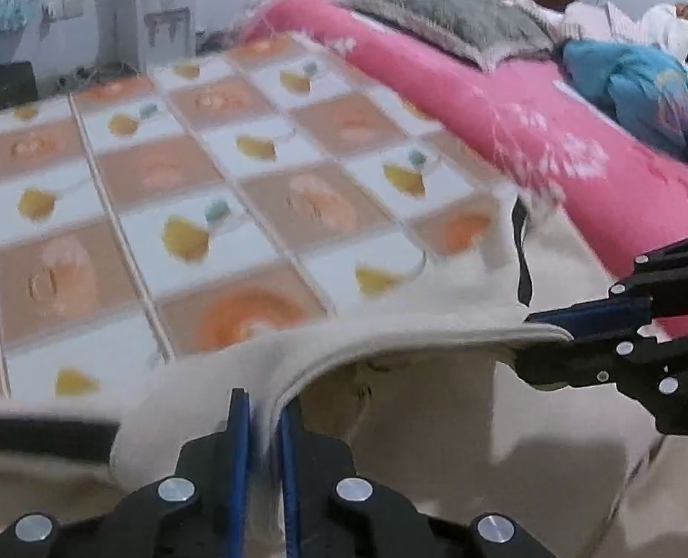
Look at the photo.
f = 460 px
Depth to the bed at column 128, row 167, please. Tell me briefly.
35.7 cm, roughly.
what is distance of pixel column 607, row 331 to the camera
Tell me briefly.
It's 16.6 cm away.
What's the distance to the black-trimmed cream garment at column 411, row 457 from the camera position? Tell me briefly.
Maybe 20.8 cm.
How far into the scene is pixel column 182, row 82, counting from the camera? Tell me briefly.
About 48.0 cm from the camera.
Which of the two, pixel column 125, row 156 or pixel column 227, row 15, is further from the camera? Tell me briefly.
Pixel column 227, row 15.
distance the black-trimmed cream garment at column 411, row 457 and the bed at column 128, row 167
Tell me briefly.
approx 32.1 cm
